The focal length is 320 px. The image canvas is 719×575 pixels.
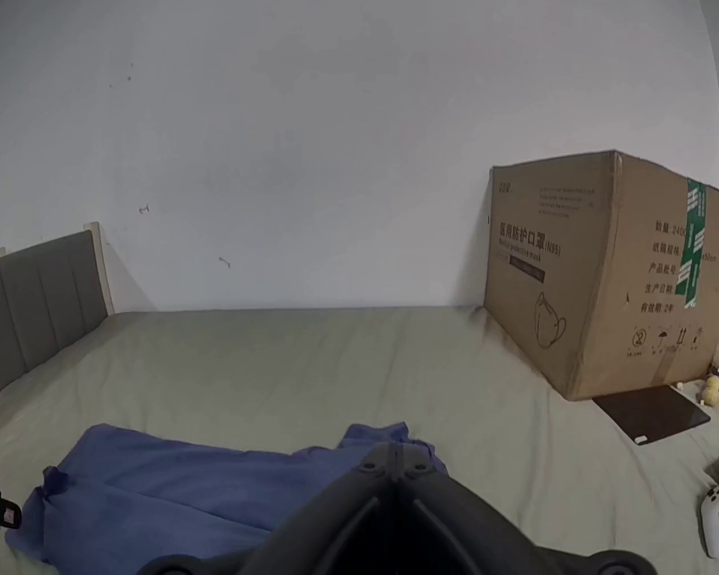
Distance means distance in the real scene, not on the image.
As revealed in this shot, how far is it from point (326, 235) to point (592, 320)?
826 millimetres

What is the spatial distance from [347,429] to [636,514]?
475mm

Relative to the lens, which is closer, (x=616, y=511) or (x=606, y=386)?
(x=616, y=511)

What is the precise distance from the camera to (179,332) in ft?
3.008

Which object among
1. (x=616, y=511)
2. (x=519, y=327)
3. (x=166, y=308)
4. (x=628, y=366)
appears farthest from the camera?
(x=166, y=308)

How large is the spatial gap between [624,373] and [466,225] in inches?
27.34

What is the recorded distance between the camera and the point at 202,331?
36.18 inches

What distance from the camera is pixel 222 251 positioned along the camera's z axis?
108.5 cm

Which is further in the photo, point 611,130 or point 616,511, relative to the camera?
point 611,130

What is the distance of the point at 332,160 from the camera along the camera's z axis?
999 millimetres

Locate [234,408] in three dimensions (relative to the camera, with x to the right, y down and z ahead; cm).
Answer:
(-24.1, 22.3, 55.5)

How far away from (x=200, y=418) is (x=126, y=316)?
2.809 feet

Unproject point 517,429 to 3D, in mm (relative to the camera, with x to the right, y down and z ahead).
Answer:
(267, 242, 467)

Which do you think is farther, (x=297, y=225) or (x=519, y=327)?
(x=297, y=225)

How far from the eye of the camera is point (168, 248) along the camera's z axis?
1082mm

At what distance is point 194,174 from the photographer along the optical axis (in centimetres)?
101.0

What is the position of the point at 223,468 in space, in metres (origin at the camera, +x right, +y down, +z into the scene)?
(-0.208, 0.261, 0.402)

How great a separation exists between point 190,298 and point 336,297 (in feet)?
1.848

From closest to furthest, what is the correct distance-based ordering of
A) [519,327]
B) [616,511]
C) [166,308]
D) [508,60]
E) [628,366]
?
[616,511]
[628,366]
[519,327]
[508,60]
[166,308]

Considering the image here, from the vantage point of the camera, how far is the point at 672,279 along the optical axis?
0.444 m

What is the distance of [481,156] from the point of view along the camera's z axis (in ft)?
3.211

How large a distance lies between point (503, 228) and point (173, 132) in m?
1.176

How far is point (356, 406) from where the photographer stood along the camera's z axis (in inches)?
22.13
